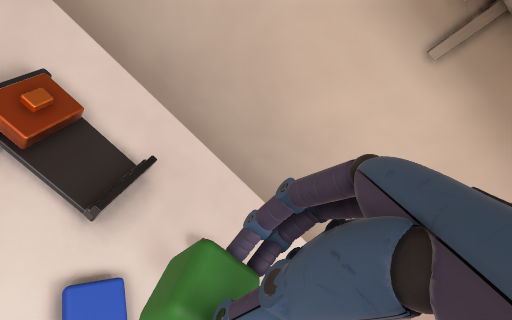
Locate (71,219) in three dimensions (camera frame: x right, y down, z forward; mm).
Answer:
(-218, 70, 355)

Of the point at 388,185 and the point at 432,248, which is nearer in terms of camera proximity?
the point at 432,248

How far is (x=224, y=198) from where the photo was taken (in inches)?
20.66

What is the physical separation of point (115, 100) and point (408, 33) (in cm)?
68.1

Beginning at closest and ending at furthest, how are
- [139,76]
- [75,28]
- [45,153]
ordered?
[45,153], [75,28], [139,76]

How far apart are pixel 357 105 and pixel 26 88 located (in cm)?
76.7

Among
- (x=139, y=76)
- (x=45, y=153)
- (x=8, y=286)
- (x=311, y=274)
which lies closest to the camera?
(x=311, y=274)

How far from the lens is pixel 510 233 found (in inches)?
2.54

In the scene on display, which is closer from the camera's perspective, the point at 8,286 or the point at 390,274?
the point at 390,274

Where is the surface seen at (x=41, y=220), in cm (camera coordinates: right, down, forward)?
(-23.9, 6.7, 33.5)

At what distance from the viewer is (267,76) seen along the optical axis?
3.000ft

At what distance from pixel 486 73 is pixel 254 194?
0.637 m

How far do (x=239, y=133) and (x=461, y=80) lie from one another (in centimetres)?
66.1

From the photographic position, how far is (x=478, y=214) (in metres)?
0.072

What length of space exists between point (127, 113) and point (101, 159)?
10.7 cm

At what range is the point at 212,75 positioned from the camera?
0.977m

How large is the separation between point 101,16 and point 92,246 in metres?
0.922

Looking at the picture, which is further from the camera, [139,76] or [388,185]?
[139,76]

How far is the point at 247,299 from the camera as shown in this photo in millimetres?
129

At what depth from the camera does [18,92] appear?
1.150ft

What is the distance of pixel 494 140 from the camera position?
31.34 inches

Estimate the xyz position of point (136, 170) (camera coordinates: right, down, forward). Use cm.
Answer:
(-15.5, 1.4, 39.1)

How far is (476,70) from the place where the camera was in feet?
2.380
